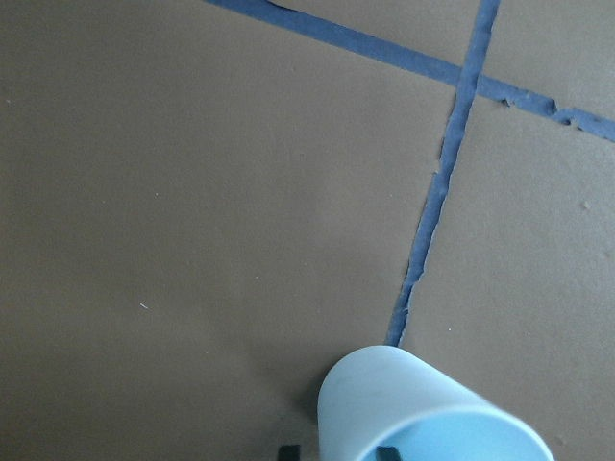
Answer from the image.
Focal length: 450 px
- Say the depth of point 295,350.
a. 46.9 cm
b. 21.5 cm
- b.
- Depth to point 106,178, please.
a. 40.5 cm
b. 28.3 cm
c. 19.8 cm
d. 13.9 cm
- c.
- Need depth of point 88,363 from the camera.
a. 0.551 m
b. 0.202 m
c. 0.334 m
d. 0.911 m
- b.
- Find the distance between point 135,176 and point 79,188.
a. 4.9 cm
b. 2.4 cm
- b.
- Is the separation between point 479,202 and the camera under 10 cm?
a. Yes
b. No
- b.
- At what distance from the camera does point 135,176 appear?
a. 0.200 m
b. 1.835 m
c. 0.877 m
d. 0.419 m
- a.
